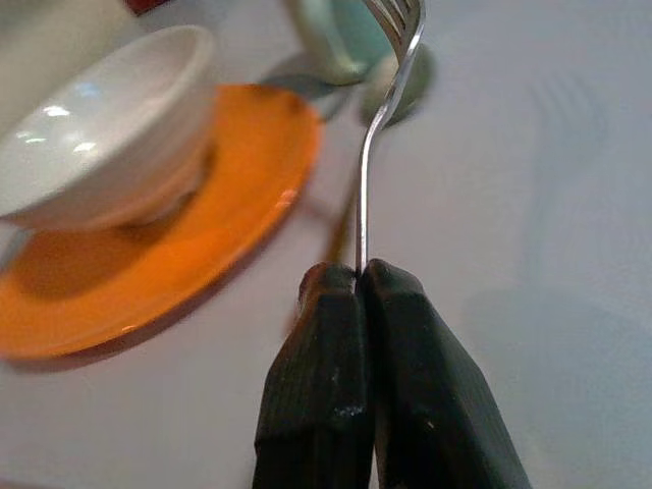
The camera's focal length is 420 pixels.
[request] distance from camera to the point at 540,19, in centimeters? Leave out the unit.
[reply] 21.1
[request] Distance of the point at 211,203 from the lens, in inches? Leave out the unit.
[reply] 8.8
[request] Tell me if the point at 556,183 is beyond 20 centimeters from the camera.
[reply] No
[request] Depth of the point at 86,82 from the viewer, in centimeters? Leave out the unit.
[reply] 27.0
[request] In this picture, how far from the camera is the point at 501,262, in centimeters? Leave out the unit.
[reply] 13.9
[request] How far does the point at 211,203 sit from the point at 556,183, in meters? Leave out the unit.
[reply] 0.163
